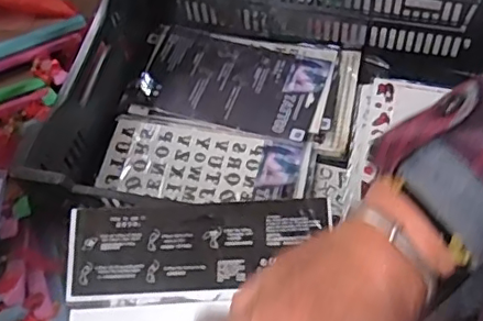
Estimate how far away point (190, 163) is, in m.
0.870
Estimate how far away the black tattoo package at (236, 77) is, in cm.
95.8
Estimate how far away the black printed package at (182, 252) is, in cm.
38.2
